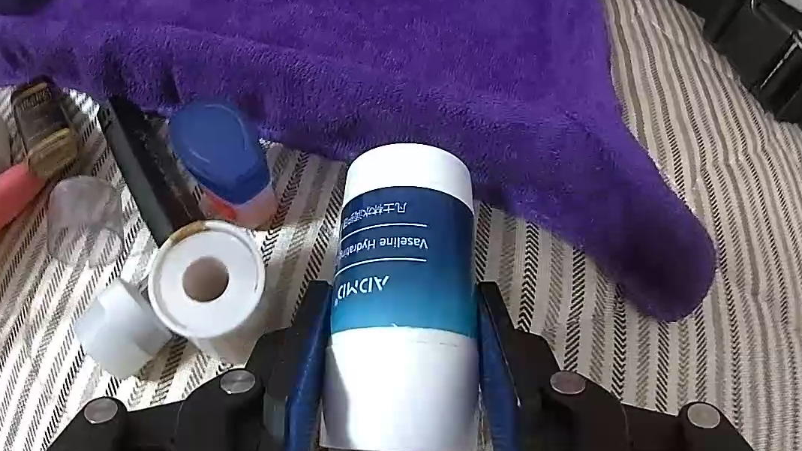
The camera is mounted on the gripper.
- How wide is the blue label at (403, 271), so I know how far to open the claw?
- ~3 centimetres
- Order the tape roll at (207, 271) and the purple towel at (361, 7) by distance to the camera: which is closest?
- The tape roll
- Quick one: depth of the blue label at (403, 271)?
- ~9 centimetres
